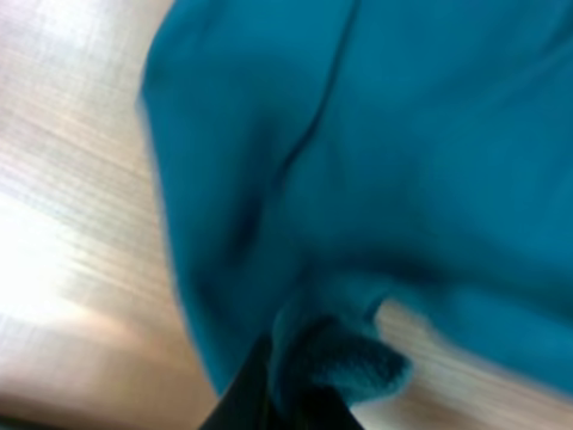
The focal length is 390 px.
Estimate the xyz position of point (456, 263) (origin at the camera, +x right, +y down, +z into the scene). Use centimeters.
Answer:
(13.2, 3.8, 30.1)

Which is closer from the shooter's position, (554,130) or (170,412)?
(554,130)

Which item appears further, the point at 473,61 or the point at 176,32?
the point at 473,61

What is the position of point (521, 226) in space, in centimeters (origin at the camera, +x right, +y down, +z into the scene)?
(18.0, 0.9, 29.6)

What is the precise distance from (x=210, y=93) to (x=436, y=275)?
215mm

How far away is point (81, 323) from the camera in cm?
28.3

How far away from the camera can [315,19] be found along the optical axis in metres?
0.246

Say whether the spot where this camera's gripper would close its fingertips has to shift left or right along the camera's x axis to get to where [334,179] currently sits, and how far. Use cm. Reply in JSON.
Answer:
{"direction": "right", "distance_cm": 3.6}

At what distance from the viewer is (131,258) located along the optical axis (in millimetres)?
276

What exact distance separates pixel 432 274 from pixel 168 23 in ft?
0.844

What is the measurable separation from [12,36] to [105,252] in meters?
0.145

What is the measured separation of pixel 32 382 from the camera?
0.950ft

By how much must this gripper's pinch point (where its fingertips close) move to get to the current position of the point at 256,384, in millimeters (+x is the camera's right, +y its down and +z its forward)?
(-4, -4, -27)

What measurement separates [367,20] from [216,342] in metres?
0.252

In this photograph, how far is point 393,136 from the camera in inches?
10.90

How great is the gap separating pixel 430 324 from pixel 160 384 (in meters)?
0.225

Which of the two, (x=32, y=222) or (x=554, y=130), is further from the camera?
(x=554, y=130)

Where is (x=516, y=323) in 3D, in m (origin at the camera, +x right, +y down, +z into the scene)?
(0.186, 0.087, 0.311)

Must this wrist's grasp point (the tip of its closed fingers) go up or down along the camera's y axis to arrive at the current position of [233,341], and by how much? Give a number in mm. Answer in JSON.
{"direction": "down", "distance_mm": 63}

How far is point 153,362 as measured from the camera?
0.300 meters

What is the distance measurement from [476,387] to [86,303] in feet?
1.121

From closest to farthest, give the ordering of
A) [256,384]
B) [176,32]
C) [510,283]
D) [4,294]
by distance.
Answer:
[256,384], [176,32], [4,294], [510,283]

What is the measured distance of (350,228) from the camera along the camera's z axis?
0.959ft

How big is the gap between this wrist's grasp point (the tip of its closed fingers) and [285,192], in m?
0.194

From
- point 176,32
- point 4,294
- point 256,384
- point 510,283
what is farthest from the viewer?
point 510,283

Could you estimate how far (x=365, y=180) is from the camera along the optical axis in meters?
0.284

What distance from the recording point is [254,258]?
0.950 ft
